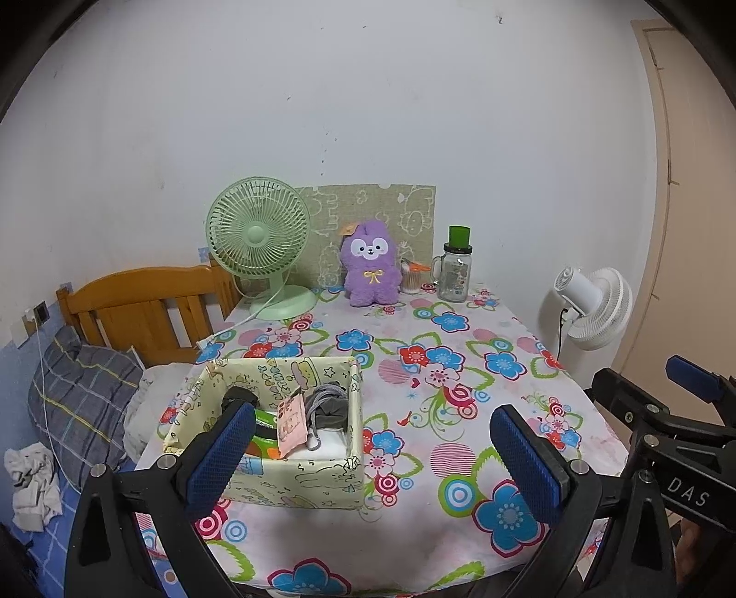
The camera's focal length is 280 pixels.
distance camera to the purple plush toy - 0.657 m
object width the purple plush toy - 0.125 m
camera depth of the wooden bed headboard - 0.707 m
the flowered tablecloth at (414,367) vs the small jar nearer camera - The flowered tablecloth
straight-line distance the round mint-green desk fan at (256,238) to the grey knitted cloth at (326,406) - 0.365 m
